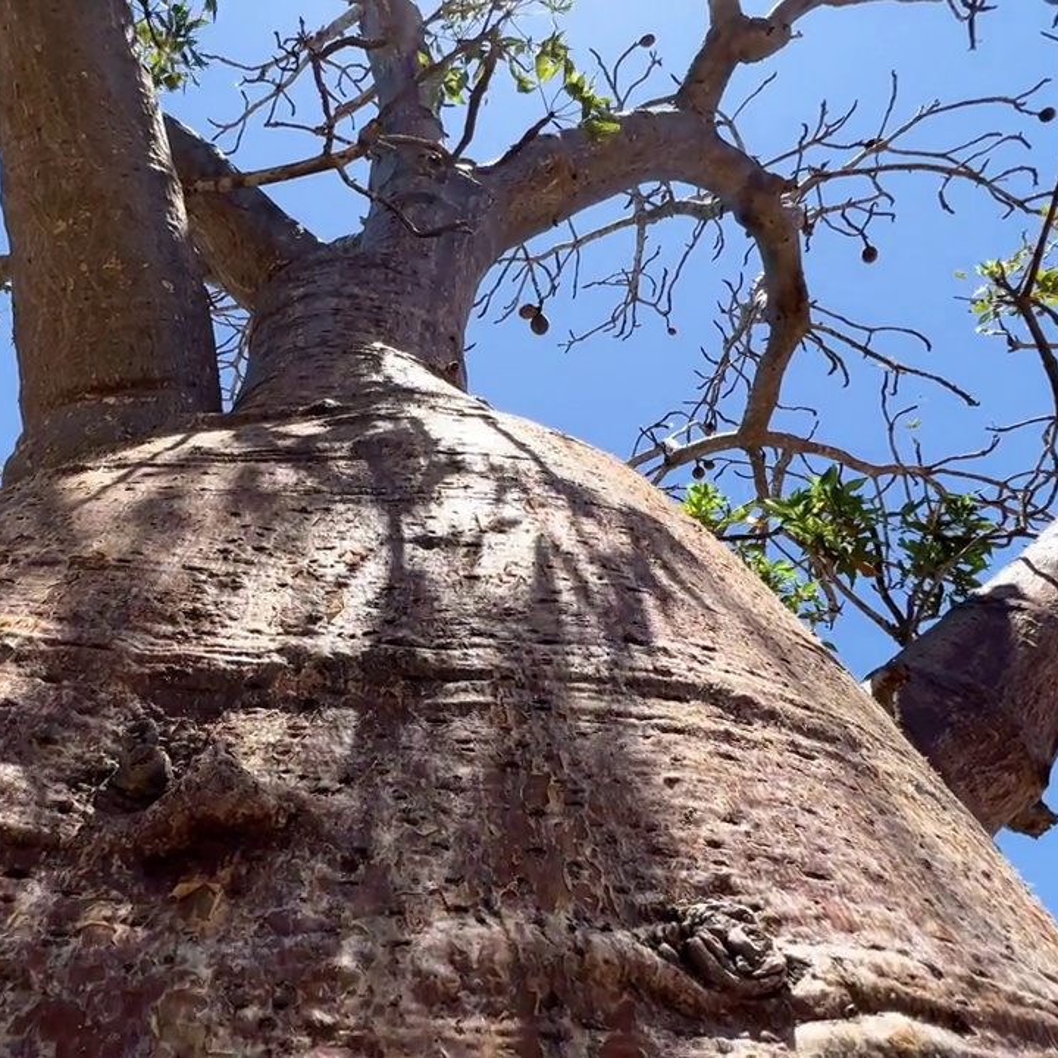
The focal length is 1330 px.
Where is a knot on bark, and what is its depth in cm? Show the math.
Location: (725, 949)
Endpoints: (650, 926), (800, 977)
Apparent span = √((800 - 650)² + (977 - 926)²) = 158 px
Real span ≈ 15.0 cm
Distance = focal length × real span / apparent span = 1330 × 15.0 / 158 = 126.3 cm
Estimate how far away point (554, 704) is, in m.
1.562
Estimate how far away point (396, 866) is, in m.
1.323
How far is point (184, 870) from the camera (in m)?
1.342
